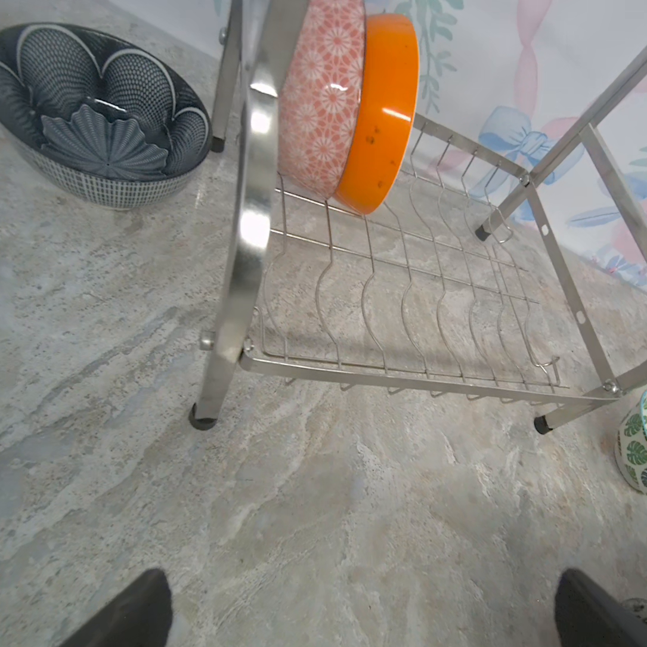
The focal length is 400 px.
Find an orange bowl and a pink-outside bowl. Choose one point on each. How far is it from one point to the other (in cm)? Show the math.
Orange bowl: at (386, 113), depth ≈ 23.6 cm
Pink-outside bowl: at (319, 101), depth ≈ 22.5 cm
Gap in the image plane ≈ 3.8 cm
Depth gap = 23.6 − 22.5 = 1.1 cm
Distance = √(gap in the image plane² + depth gap²) = √(3.8² + 1.1²) = 4.0 cm
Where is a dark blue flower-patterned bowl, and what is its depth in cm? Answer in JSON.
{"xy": [104, 118], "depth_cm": 27.3}
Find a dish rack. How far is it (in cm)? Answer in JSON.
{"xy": [470, 331], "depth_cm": 40.3}
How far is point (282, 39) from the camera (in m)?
0.14
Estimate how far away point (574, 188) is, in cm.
56.5
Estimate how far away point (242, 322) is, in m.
0.16
